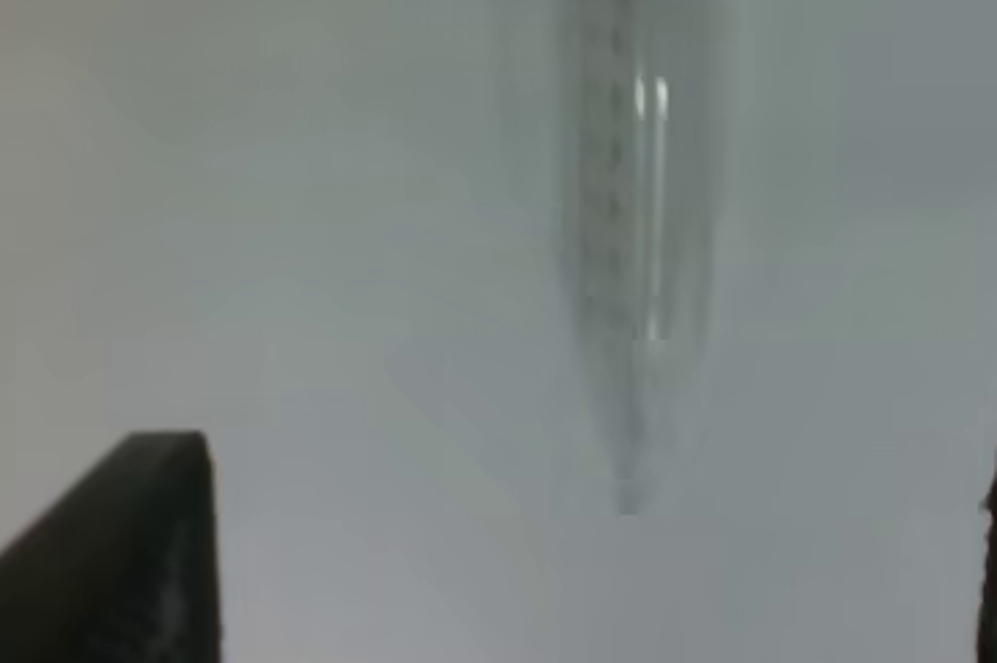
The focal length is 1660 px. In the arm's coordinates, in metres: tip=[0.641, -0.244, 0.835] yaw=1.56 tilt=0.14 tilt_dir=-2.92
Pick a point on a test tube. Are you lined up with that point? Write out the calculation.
Test tube: at (642, 12)
Where the gripper would land: (568, 182)
Gap right in the picture ≈ 0.009 m
Gap up in the picture ≈ 0.021 m
Picture right, in the arm's axes = (cos(yaw), sin(yaw)) = (cos(1.56), sin(1.56)) = (0.011, 1.000)
Picture up, in the arm's axes = (-sin(yaw), cos(yaw)) = (-1.000, 0.011)
Move = gap right × picture right + gap up × picture up = 0.009 × (0.011, 1.000) + 0.021 × (-1.000, 0.011) = (-0.021, 0.009) m
Target = tip + move = (0.641, -0.244) + (-0.021, 0.009) = (0.620, -0.235) m
Distance to move = √((-0.021)² + 0.009²) = 0.023 m
Lined up (within 0.02 m)? 0.023 ≥ 0.02, so no
